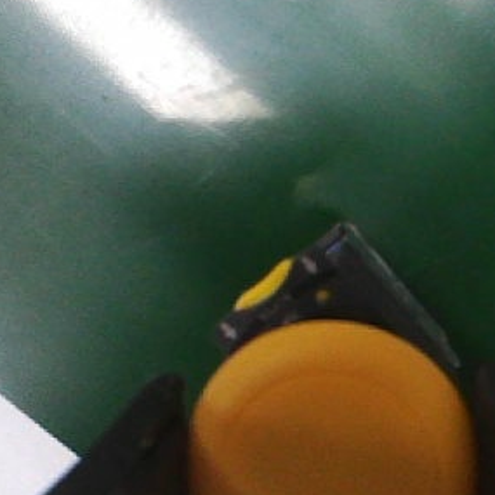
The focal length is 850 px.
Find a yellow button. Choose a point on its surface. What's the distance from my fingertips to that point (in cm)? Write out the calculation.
Where the fingertips would meet: at (343, 438), depth ≈ 11.7 cm
Yellow button: at (332, 433), depth ≈ 10.0 cm
Forward = object depth - fingertip depth = 10.0 - 11.7 = -1.7 cm
Right of the fingertips ≈ -0.2 cm
Down from the fingertips ≈ -0.5 cm
Straight-line distance = √(forward² + right² + down²) = √((-1.7)² + (-0.2)² + (-0.5)²) = 1.8 cm
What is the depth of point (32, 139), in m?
0.200
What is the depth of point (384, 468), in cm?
9.9
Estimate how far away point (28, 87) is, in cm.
19.9
